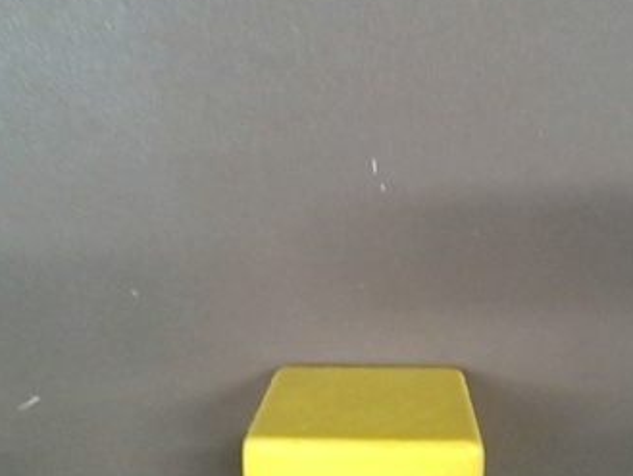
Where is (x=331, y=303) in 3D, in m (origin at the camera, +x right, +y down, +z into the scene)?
(0.004, 0.017, 0.194)

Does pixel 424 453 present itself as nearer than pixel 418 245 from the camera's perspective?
Yes

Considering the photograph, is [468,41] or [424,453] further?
[468,41]

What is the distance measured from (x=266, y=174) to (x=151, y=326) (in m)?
0.051

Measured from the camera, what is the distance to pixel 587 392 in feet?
0.624

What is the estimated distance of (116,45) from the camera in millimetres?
190

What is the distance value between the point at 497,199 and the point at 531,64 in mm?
34

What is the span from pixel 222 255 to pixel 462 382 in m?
0.069

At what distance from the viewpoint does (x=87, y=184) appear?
7.72 inches

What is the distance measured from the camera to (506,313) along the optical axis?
18.9 cm

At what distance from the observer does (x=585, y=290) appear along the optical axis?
0.186 m

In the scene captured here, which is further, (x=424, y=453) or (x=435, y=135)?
(x=435, y=135)

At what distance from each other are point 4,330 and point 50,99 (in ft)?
0.203

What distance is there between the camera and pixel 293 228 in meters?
0.192

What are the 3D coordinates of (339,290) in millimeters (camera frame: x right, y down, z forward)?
(6, 13, 193)

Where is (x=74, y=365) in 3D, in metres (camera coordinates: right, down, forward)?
(-0.063, 0.034, 0.204)

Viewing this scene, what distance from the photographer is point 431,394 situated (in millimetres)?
175

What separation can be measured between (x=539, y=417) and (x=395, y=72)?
3.84 inches

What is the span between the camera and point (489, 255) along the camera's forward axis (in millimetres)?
188

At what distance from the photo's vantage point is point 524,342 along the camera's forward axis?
7.48 inches

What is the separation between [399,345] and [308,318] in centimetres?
2.5
